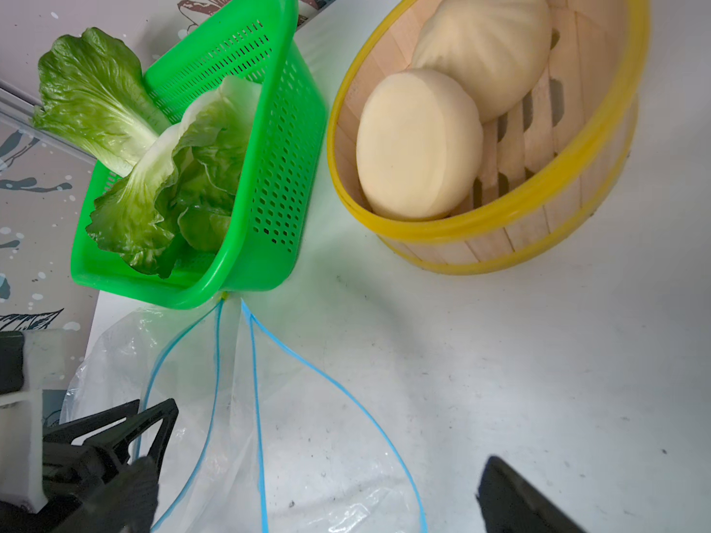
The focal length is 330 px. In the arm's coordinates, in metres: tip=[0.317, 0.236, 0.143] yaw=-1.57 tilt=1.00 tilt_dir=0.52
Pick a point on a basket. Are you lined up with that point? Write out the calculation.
Basket: pixel (244, 45)
Going straight down, the gripper lands at: (454, 445)
Error right in the image ≈ -0.140 m
Error up in the image ≈ 0.350 m
Image right, in the arm's axes = (cos(yaw), sin(yaw)) = (cos(-1.57), sin(-1.57)) = (0.001, -1.000)
Image up, in the arm's axes = (-sin(yaw), cos(yaw)) = (1.000, 0.001)
Move = error right * image right + error up * image up = -0.140 * (0.001, -1.000) + 0.350 * (1.000, 0.001) = (0.350, 0.140) m
New position = tip + move = (0.317, 0.236) + (0.350, 0.140) = (0.667, 0.376) m
Length of the move = sqrt(0.350^2 + 0.140^2) = 0.377 m
Lined up (within 0.02 m)? 0.377 >= 0.02, so no
